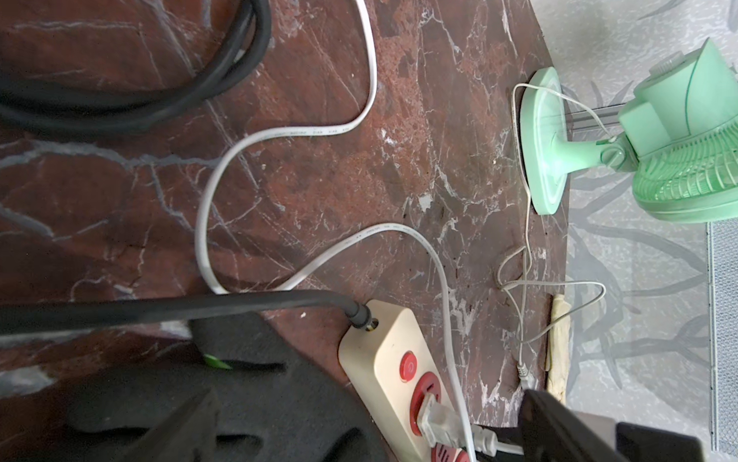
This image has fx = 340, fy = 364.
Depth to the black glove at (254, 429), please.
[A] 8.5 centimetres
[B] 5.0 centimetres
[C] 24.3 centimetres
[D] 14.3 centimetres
[D]
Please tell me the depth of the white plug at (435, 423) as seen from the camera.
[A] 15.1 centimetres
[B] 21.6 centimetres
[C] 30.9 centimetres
[B]
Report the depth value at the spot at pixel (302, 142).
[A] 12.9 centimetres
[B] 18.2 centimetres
[B]
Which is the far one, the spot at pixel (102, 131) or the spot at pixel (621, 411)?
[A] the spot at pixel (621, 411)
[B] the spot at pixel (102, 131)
[A]
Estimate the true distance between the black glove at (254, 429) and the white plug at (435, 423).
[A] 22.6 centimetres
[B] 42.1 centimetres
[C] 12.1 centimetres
[C]
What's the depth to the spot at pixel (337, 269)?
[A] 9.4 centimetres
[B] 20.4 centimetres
[B]
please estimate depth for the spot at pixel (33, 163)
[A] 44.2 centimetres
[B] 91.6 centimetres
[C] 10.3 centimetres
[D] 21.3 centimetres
[C]
